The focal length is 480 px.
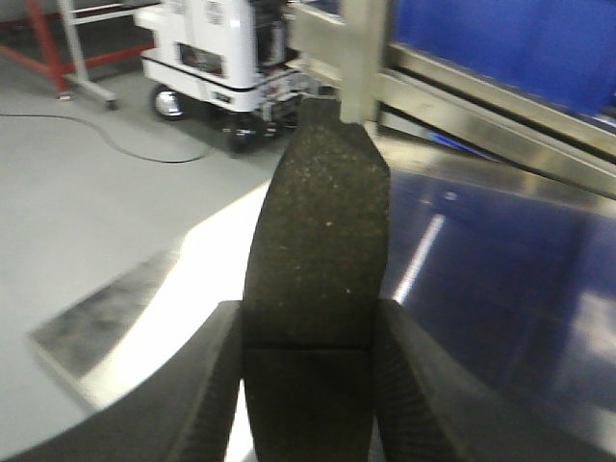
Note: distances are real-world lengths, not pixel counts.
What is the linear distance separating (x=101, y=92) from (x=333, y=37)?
218.6 cm

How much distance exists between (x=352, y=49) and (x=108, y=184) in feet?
5.23

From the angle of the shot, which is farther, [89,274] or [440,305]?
[89,274]

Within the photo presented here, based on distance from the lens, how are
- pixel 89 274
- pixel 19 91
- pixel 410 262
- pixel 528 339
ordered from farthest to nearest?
pixel 19 91
pixel 89 274
pixel 410 262
pixel 528 339

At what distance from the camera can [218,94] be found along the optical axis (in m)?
2.12

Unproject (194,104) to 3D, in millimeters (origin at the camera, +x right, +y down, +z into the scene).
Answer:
(-561, -558, 2397)

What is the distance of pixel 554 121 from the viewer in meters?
0.62

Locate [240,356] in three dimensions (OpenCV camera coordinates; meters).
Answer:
(-0.016, 0.034, 0.113)

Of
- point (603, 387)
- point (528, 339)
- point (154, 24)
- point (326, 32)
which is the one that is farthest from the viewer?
point (154, 24)

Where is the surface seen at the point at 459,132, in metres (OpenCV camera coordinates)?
(0.213, -0.116, 0.665)

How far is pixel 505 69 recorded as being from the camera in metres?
0.71

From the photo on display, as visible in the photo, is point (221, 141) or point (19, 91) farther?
point (19, 91)

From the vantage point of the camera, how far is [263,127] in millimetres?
2263

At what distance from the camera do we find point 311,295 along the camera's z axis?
11.6 centimetres

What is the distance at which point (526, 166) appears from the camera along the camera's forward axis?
0.63 meters

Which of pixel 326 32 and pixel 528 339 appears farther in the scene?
pixel 326 32

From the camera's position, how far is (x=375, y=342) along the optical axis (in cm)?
11.3

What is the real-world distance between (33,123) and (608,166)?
2.56 meters

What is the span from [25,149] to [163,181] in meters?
0.72

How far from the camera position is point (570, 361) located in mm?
378

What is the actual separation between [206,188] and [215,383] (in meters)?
1.97

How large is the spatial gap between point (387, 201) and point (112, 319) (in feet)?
1.11

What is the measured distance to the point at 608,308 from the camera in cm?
42.5
